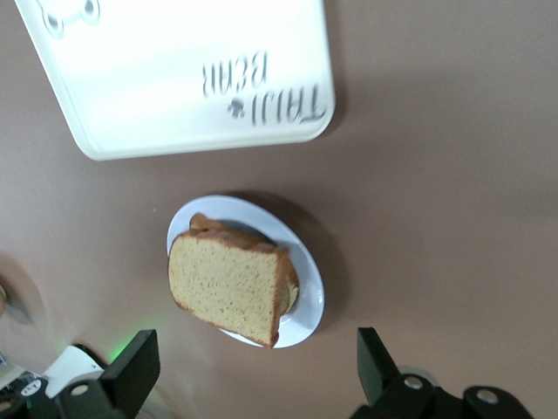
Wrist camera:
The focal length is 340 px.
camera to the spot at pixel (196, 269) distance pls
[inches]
15.7 inches
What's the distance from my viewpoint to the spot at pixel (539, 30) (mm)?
229 millimetres
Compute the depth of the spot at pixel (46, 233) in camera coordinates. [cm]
65.8 centimetres
